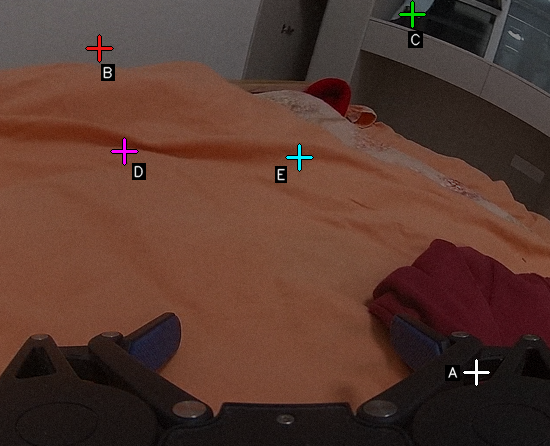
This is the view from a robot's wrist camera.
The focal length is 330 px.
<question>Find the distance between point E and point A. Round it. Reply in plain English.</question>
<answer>Approximately 37 cm.</answer>
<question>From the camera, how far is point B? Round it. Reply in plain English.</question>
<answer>109 cm, roughly.</answer>
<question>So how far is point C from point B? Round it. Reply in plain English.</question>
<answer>About 162 cm, straight-line.</answer>
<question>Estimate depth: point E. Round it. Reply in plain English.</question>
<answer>42 cm or so.</answer>
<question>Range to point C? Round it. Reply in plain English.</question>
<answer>Around 146 cm.</answer>
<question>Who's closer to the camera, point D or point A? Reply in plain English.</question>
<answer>Point A is closer to the camera.</answer>
